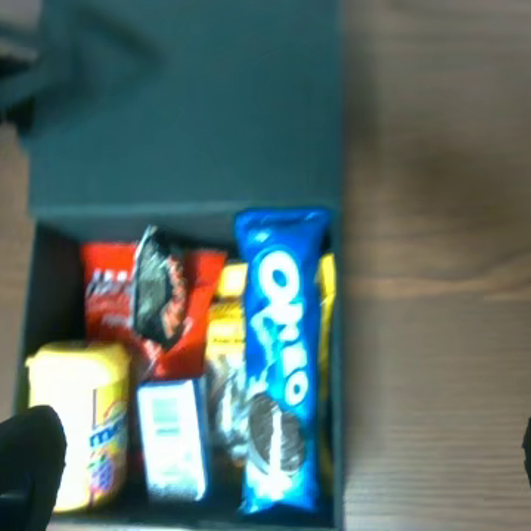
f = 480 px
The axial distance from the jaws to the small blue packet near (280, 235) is 18.9 centimetres.
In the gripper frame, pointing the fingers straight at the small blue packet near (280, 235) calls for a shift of 0.7 centimetres left and 3.0 centimetres down.
